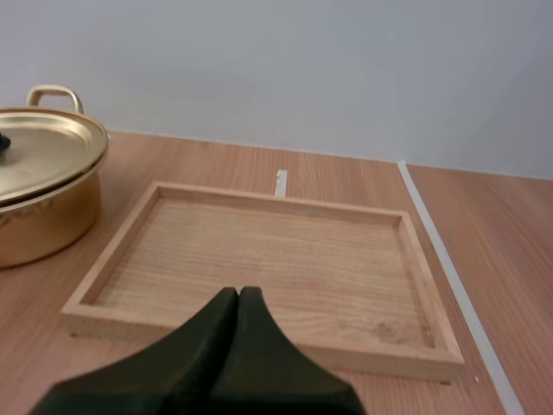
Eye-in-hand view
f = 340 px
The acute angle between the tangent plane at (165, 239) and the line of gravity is 90°.
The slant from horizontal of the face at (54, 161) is 7°.
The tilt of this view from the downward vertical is 53°.
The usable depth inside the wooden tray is 15 millimetres.
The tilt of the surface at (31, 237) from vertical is 12°.
